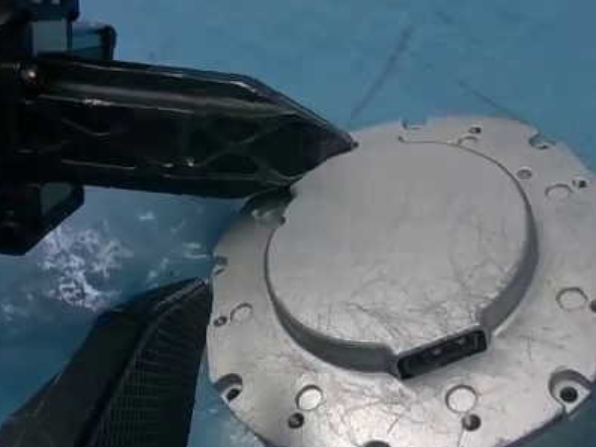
> Find how much deeper the spot at pixel (422, 77) is than the spot at pixel (431, 419) in this image.
0.130 m
> Find how much deeper the spot at pixel (447, 190) is than the spot at pixel (446, 419) in this image.
0.023 m
> Find how much deeper the spot at pixel (304, 62) is than the lid near (398, 243) in this image.
0.139 m
> I want to know how far the lid near (398, 243) is from the spot at pixel (422, 77).
0.131 m
